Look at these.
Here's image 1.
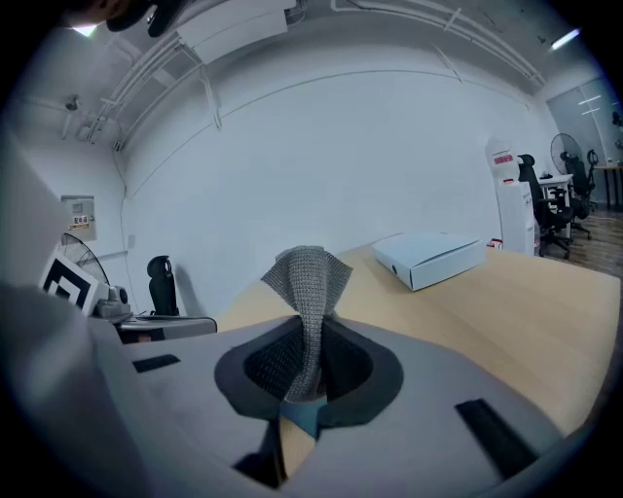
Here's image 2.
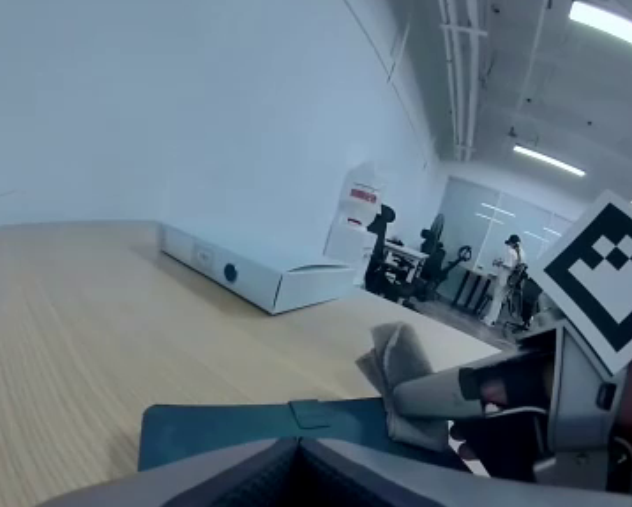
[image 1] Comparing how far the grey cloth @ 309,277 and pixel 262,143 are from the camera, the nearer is the grey cloth @ 309,277.
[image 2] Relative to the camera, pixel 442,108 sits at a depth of 379.2 cm.
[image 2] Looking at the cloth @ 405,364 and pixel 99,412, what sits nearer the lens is pixel 99,412.
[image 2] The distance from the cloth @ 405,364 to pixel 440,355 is 24.2 cm.
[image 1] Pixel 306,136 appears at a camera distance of 92.4 cm.
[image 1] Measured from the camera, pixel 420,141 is 85.4 cm away.
